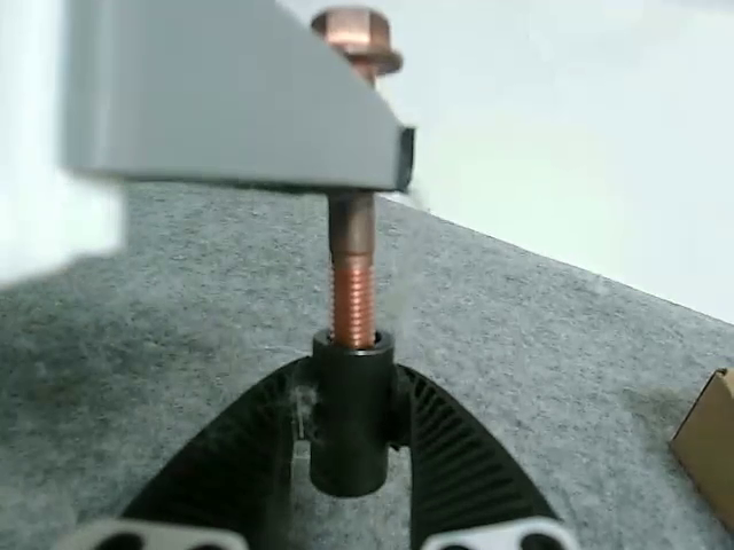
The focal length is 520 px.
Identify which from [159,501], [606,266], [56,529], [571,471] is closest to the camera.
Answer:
[159,501]

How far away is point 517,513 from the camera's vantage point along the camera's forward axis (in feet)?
0.26

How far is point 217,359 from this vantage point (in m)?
0.25

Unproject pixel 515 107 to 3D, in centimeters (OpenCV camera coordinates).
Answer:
(10.5, -13.1, 40.3)

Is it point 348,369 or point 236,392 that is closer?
point 348,369

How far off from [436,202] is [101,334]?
29.5 cm

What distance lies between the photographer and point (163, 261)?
314mm

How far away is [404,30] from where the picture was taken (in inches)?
16.54

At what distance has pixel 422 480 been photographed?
0.286ft

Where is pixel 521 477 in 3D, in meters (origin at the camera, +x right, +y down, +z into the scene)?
(0.023, 0.033, 0.086)

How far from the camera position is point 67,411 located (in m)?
0.21

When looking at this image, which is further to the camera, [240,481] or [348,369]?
[348,369]

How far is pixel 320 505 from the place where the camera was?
193 mm

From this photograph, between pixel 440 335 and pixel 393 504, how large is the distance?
0.12 meters

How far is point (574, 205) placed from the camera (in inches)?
16.09

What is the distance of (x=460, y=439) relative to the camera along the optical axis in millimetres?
96

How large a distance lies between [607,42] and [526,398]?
0.26 m

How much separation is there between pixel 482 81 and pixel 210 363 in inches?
11.78

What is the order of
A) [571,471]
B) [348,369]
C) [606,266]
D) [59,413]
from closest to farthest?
[348,369]
[59,413]
[571,471]
[606,266]

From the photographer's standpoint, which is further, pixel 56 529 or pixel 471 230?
pixel 471 230

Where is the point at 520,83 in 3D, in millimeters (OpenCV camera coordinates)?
(106, -147, 395)

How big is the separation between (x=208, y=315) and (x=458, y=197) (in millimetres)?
252

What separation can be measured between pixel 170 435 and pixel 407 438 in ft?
0.45
